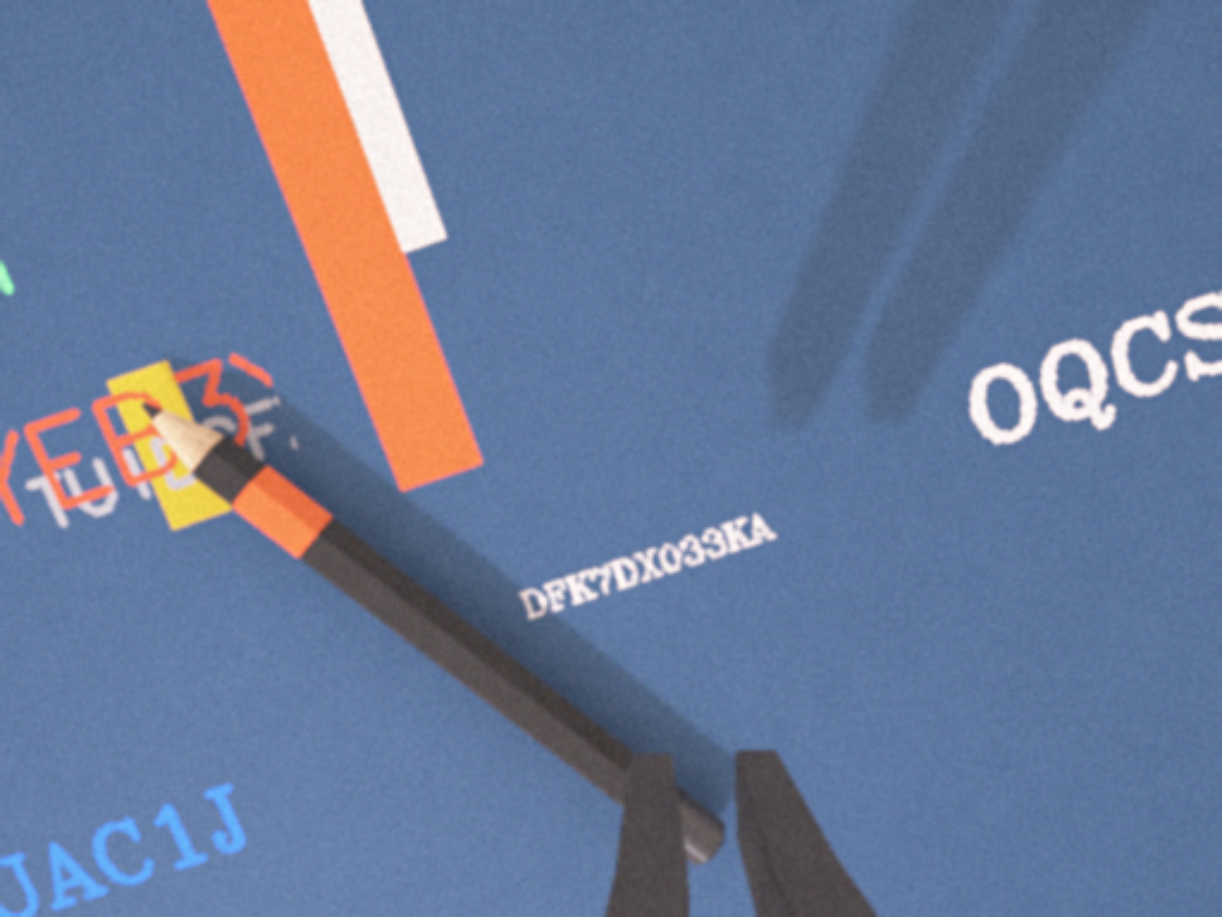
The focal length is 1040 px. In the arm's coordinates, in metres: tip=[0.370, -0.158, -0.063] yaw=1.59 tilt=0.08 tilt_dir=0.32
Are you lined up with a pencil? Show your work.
Pencil: pixel (418, 617)
Spot straight below the gripper: (678, 682)
Gap right in the picture ≈ -0.039 m
Gap up in the picture ≈ 0.016 m
Picture right, in the arm's axes = (cos(yaw), sin(yaw)) = (cos(1.59), sin(1.59)) = (-0.019, 1.000)
Picture up, in the arm's axes = (-sin(yaw), cos(yaw)) = (-1.000, -0.019)
Move = gap right * picture right + gap up * picture up = -0.039 * (-0.019, 1.000) + 0.016 * (-1.000, -0.019) = (-0.015, -0.039) m
New position = tip + move = (0.370, -0.158) + (-0.015, -0.039) = (0.355, -0.197) m
Length of the move = sqrt((-0.015)^2 + (-0.039)^2) = 0.042 m
Lined up (within 0.02 m)? 0.042 >= 0.02, so no
